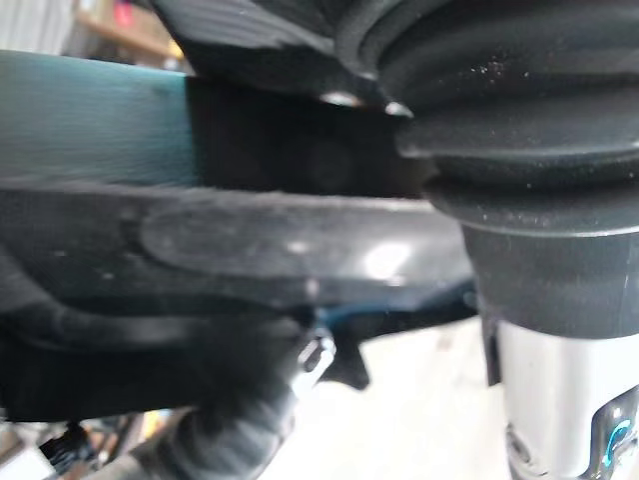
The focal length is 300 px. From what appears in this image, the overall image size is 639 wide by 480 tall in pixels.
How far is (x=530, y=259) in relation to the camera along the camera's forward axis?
2.56 inches

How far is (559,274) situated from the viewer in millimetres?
63

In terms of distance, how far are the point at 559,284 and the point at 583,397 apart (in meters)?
0.032

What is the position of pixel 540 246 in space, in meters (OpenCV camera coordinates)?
(0.043, 0.000, 0.062)

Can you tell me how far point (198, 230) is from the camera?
186mm

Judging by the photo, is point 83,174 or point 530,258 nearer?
point 530,258

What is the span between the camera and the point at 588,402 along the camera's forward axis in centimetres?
7.3

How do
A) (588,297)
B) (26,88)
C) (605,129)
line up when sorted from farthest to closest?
(26,88) → (588,297) → (605,129)

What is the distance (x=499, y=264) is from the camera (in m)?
0.070

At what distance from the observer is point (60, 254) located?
180mm

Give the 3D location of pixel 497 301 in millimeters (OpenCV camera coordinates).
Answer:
(42, 13, 75)

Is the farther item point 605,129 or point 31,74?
point 31,74

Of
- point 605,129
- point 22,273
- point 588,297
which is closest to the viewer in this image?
point 605,129

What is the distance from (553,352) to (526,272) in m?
0.022

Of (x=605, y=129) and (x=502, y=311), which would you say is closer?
(x=605, y=129)

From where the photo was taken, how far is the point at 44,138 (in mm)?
97

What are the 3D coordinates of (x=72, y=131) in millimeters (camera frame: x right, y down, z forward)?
(-87, -39, 102)

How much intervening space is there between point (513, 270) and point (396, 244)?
98 mm

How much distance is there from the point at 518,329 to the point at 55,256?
237 mm

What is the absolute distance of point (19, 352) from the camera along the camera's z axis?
0.171 meters

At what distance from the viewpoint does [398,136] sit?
0.215 feet

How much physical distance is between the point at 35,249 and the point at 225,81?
0.156 metres

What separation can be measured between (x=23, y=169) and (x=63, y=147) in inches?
0.51
